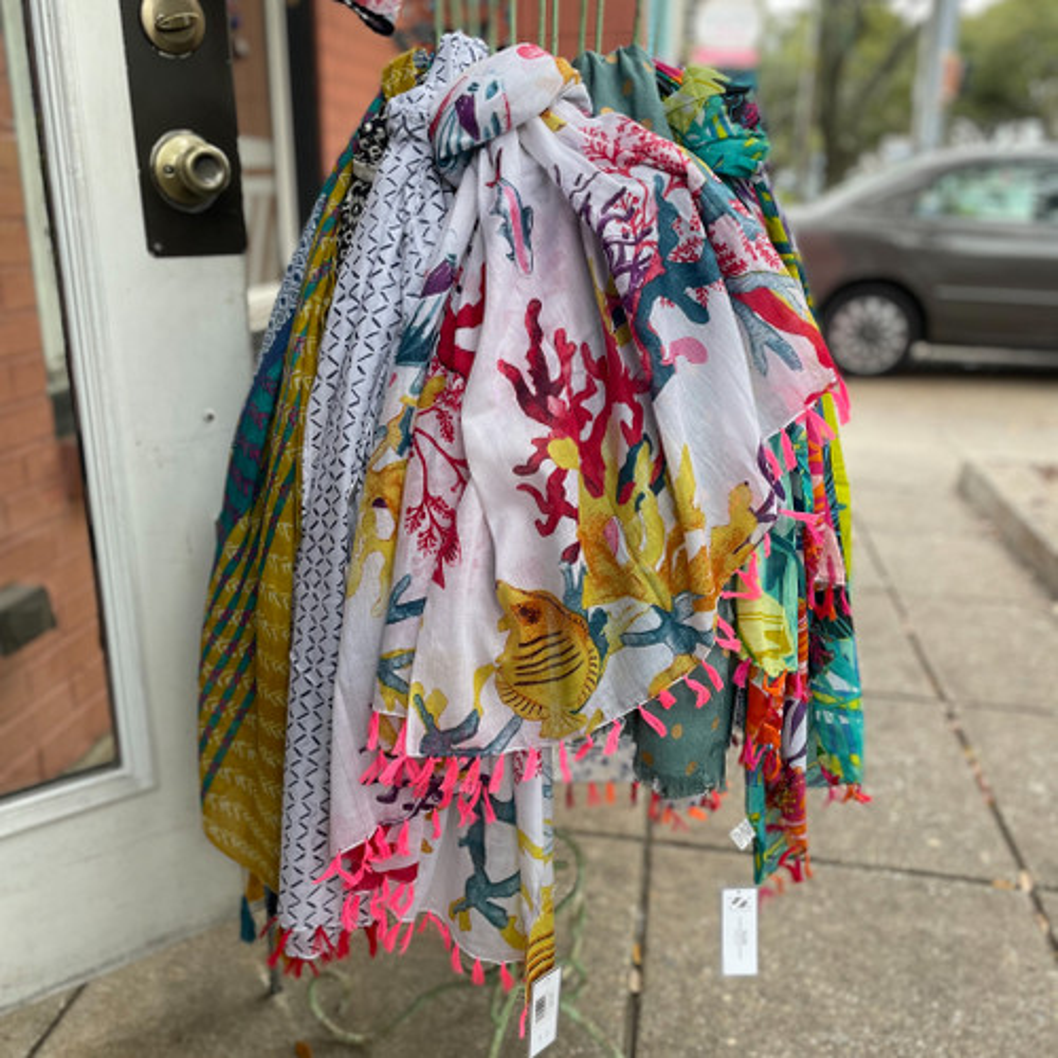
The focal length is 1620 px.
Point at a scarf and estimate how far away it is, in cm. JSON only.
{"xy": [343, 466], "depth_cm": 126.3}
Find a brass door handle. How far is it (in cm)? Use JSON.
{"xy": [189, 170], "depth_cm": 144.1}
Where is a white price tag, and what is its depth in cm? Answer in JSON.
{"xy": [739, 932], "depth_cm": 143.5}
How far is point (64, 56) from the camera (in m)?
1.389
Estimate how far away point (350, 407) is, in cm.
126.1
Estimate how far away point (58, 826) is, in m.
1.573
